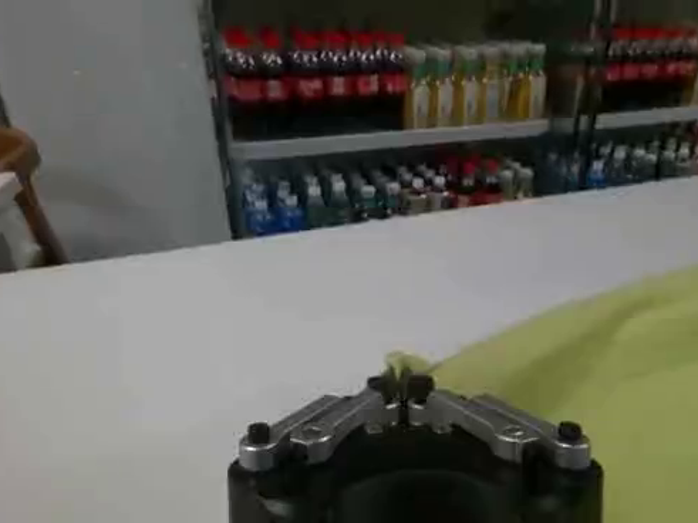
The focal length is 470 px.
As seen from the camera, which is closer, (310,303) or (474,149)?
(310,303)

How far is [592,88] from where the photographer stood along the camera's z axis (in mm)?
1226

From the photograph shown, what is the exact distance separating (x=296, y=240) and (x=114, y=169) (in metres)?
1.404

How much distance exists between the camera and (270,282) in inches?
15.87

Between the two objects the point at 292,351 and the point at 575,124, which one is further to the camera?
the point at 575,124

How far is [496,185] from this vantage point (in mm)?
1378

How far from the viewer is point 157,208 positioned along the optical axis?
1.722 meters

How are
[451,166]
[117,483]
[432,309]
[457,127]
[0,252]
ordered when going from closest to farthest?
1. [117,483]
2. [432,309]
3. [0,252]
4. [457,127]
5. [451,166]

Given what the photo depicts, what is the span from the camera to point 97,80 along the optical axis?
4.944 ft

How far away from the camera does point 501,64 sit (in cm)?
125.5

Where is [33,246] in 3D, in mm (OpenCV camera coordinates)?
(-804, -38, 1228)

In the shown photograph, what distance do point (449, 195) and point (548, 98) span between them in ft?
1.300

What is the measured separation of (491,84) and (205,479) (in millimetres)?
1263

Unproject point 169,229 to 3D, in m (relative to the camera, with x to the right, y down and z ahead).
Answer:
(-0.661, -0.118, 1.768)

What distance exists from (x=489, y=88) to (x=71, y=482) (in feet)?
4.217

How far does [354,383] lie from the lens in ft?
0.945

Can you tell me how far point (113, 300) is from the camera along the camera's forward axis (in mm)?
387

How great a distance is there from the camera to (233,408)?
0.273m

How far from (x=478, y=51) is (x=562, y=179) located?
1.445 ft

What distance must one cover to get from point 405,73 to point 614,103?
0.708m

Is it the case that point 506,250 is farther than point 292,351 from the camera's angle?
Yes

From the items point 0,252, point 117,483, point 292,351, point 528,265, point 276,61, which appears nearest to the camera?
point 117,483

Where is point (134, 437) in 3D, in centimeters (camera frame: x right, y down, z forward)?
(-11.6, 9.5, 25.7)
